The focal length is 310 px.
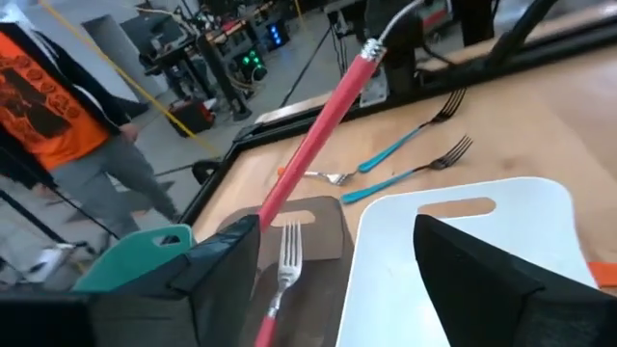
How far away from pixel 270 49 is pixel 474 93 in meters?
5.90

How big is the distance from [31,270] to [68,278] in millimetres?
343

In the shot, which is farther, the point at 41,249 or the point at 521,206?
the point at 41,249

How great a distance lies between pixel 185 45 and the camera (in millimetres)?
4066

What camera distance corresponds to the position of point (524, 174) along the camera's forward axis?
0.32 m

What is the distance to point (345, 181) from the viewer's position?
0.45 meters

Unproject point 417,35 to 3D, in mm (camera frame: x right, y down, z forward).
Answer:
(171, -226, 496)

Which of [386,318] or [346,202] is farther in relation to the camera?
[346,202]

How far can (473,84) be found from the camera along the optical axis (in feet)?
1.65

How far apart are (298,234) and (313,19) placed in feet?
20.76

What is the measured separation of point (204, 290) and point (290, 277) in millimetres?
261

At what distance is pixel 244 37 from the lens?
16.694ft

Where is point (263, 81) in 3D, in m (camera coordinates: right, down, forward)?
(-0.721, -1.457, 4.787)

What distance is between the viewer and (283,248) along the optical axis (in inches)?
12.72

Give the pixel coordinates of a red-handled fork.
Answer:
(313, 145)

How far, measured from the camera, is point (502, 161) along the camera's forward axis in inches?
13.80

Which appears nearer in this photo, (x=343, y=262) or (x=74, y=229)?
(x=343, y=262)

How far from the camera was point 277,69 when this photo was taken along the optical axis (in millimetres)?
5052
